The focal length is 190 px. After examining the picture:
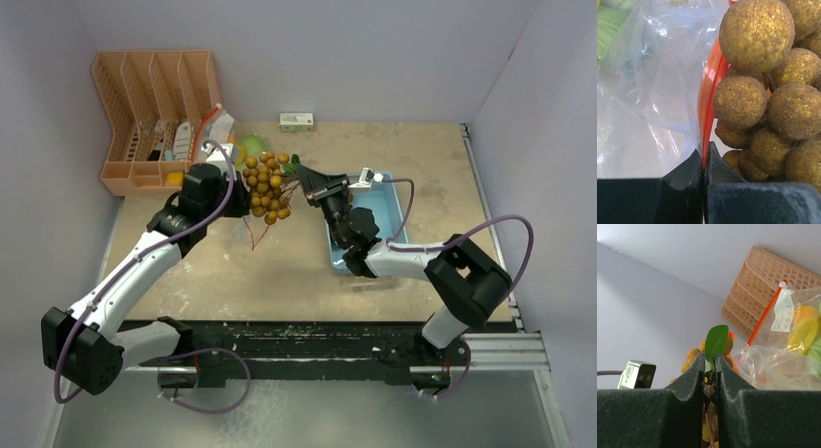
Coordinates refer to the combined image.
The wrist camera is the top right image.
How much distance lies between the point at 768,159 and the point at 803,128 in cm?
2.6

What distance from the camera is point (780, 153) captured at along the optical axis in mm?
90

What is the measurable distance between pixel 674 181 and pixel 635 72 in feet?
1.01

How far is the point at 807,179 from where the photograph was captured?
7.6 cm

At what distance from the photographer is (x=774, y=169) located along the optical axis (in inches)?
3.72

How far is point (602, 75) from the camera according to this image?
12.59 inches

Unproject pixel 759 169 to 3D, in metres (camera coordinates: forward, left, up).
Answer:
(0.102, -0.028, -0.032)

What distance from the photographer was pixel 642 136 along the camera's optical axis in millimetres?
328

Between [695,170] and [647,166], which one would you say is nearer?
[695,170]

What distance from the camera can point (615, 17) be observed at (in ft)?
0.88

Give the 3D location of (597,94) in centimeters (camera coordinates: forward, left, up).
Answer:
(31.5, 18.5, 3.0)

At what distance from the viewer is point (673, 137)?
0.35 m

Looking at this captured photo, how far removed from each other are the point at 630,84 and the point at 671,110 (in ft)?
0.28

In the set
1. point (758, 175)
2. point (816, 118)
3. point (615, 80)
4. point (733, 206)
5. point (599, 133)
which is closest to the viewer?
point (733, 206)

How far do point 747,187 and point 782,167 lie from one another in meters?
0.07

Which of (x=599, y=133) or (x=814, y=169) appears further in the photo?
(x=599, y=133)

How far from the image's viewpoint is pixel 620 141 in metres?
0.31

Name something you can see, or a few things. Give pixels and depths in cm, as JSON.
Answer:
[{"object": "bag", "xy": [652, 93], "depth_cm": 34.8}]
